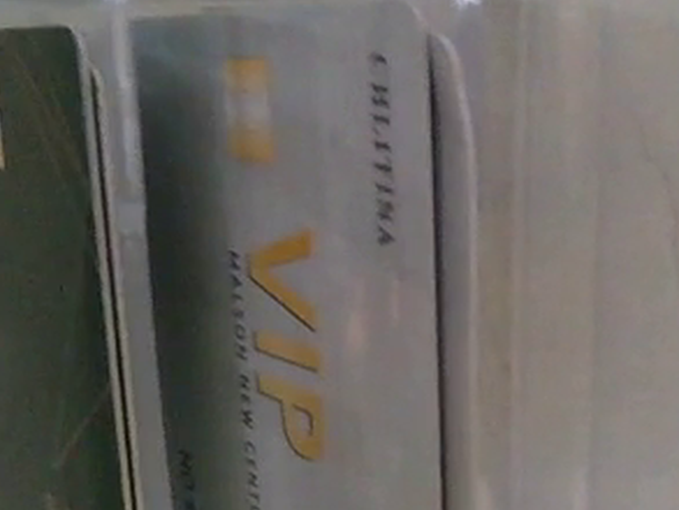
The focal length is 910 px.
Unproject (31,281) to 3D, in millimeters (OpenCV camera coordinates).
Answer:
(-36, 3, 112)

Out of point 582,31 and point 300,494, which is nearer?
point 300,494

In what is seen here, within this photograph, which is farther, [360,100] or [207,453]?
[207,453]

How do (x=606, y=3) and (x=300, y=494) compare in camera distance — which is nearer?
(x=300, y=494)

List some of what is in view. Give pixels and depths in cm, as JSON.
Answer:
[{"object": "credit cards", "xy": [323, 397], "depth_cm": 10.0}]

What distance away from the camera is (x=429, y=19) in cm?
7.9

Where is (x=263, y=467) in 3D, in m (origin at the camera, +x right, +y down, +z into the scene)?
(-0.009, 0.026, 0.111)

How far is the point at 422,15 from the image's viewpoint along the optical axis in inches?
3.11

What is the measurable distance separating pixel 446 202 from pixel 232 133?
0.030 m

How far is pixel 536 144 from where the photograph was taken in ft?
0.449

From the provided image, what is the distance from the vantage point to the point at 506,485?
0.492ft

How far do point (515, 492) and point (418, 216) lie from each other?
0.083 m

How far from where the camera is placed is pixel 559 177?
0.452ft

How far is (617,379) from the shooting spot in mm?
144

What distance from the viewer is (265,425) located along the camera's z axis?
10.9cm

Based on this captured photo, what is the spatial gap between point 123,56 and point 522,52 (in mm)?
63

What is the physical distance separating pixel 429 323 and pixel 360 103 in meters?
0.022

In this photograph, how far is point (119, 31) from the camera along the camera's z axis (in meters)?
0.094
